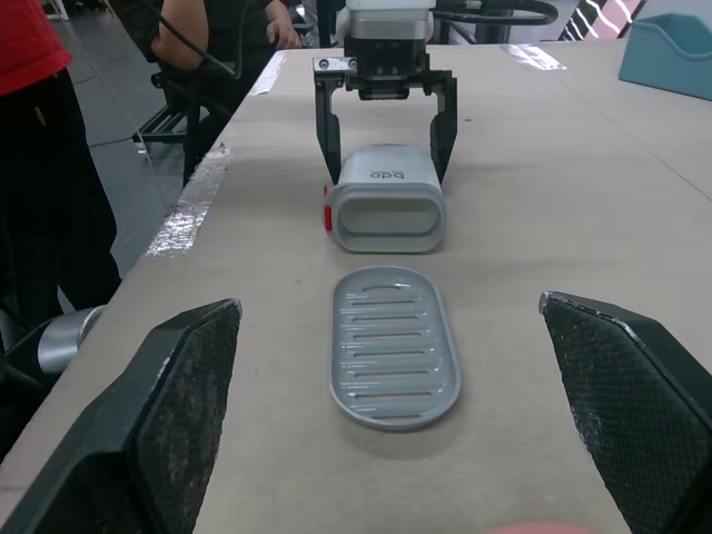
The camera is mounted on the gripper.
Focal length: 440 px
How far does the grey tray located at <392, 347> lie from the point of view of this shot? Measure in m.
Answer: Roughly 0.20 m from the viewpoint.
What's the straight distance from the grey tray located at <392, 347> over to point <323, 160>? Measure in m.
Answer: About 0.22 m.
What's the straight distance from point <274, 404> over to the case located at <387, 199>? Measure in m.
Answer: Looks like 0.13 m.
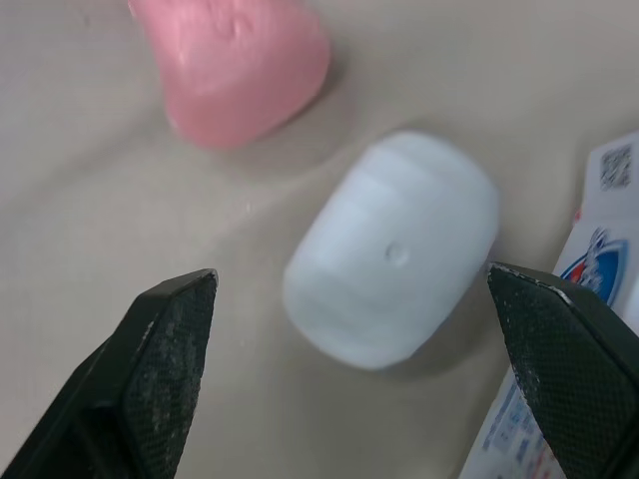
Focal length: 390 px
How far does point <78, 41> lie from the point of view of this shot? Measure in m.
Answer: Roughly 0.12 m from the viewpoint.
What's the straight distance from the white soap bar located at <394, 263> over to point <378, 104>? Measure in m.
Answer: About 0.06 m.
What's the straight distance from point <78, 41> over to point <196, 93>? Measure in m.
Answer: Looks like 0.06 m.
